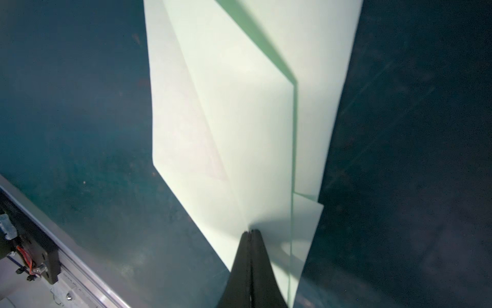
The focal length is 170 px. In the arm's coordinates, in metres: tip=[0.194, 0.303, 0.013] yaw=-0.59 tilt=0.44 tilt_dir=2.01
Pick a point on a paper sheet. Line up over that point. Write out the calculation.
Paper sheet: at (239, 120)
Going straight down, the gripper lands at: (248, 235)
Error right in the picture ≈ -0.002 m
Error up in the picture ≈ 0.062 m
Picture right, in the arm's axes = (cos(yaw), sin(yaw)) = (cos(-0.59), sin(-0.59)) = (0.831, -0.556)
Picture up, in the arm's axes = (-sin(yaw), cos(yaw)) = (0.556, 0.831)
Move = error right × picture right + error up × picture up = -0.002 × (0.831, -0.556) + 0.062 × (0.556, 0.831) = (0.033, 0.053) m
Target = tip + move = (0.194, 0.303) + (0.033, 0.053) = (0.227, 0.356) m
Distance to move = √(0.033² + 0.053²) = 0.062 m
Lined up before moving (within 0.02 m)? 0.062 ≥ 0.02, so no
